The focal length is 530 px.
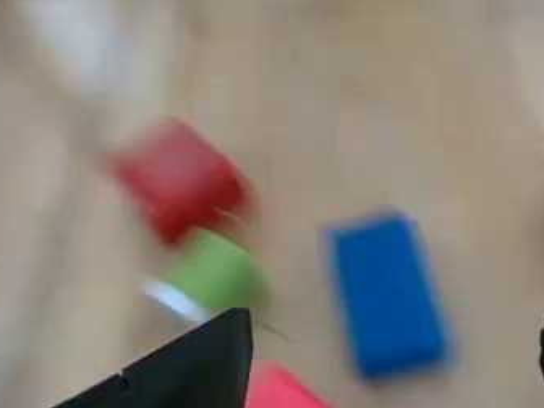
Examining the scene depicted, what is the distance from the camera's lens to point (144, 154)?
0.260m

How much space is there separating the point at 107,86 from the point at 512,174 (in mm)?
259

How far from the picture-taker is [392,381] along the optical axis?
0.595ft

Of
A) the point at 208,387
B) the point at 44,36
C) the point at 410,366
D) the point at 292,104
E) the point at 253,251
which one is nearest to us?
the point at 208,387

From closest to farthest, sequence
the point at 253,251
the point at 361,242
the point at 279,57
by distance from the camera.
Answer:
1. the point at 361,242
2. the point at 253,251
3. the point at 279,57

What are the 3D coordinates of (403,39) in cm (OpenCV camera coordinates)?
(7.8, -9.6, 30.5)

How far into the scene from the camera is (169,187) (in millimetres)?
240

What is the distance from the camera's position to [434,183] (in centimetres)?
23.2

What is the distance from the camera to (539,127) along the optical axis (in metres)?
0.234

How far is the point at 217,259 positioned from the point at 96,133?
16.1 cm

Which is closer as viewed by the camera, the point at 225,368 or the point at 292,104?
the point at 225,368

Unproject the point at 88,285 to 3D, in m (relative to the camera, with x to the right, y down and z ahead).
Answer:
(-0.084, 0.038, 0.254)

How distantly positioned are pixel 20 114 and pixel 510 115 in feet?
0.995

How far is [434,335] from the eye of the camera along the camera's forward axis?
17.1 centimetres

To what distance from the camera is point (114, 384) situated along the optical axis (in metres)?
0.073

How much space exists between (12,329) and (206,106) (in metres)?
0.154

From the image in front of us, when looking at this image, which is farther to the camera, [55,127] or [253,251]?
[55,127]

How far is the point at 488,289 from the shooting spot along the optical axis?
19.2 cm

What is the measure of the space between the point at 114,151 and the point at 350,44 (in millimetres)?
151

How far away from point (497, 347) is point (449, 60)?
0.168 meters

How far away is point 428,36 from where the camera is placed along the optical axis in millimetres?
300

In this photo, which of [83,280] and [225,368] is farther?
[83,280]

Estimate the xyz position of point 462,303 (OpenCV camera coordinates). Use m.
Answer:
(0.073, 0.038, 0.192)
